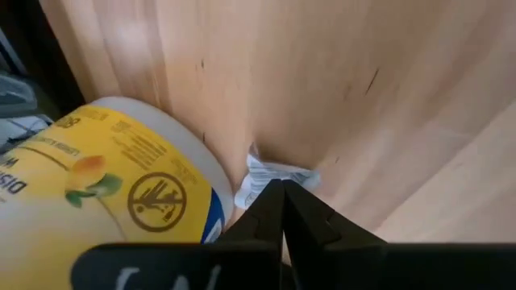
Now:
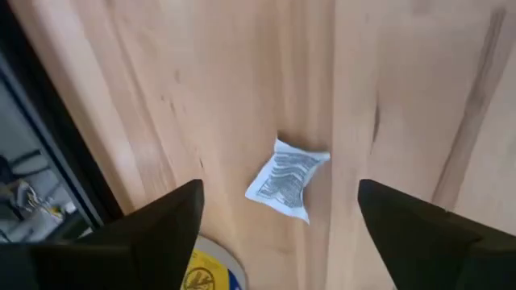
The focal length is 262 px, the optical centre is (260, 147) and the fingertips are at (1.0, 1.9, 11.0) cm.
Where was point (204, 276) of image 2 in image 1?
[170, 191]
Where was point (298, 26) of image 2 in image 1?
out of view
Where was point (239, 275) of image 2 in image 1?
[228, 203]
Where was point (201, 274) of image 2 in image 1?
[165, 185]
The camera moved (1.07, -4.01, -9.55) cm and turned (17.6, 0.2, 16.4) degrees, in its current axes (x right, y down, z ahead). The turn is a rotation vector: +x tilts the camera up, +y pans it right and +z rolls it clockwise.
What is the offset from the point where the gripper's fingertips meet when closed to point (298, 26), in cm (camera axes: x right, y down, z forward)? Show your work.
Match in image 1: out of view, so can't triangulate
Depth ≈ 11.8 cm
Right of the camera = (x − centre x) × depth ÷ focal length = (298 − 260) × 11.8 ÷ 262 = 1.7 cm
Down from the camera = (y − centre y) × depth ÷ focal length = (26 − 147) × 11.8 ÷ 262 = -5.4 cm
From the fingertips = (right, down, depth) − fingertips = (1.7, -5.4, 11.8) − (1.0, 1.9, 11.0) = (0.7, -7.3, 0.8) cm
If I closed now, would that point be between the fingertips? no
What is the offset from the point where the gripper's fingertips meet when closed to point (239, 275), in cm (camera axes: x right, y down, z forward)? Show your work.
Match in image 1: (228, 203)
Lens distortion: too large to triangulate
Depth ≈ 21.7 cm
Right of the camera = (x − centre x) × depth ÷ focal length = (239 − 260) × 21.7 ÷ 262 = -1.7 cm
Down from the camera = (y − centre y) × depth ÷ focal length = (275 − 147) × 21.7 ÷ 262 = 10.6 cm
From the fingertips = (right, down, depth) − fingertips = (-1.7, 10.6, 21.7) − (1.0, 1.9, 11.0) = (-2.7, 8.7, 10.7) cm
If I closed now, would that point be between the fingertips? no
